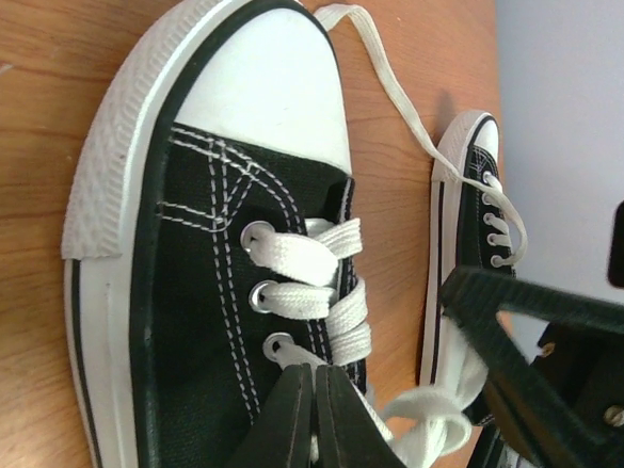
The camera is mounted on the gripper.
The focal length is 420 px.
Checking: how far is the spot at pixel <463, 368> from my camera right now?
5.6 inches
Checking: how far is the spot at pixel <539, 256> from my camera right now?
25.8 inches
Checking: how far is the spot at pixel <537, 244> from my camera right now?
25.7 inches
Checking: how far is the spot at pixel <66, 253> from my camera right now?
3.9 inches
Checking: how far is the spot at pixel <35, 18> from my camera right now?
4.0 inches
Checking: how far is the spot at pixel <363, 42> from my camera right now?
9.7 inches
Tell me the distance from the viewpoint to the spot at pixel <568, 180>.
24.4 inches
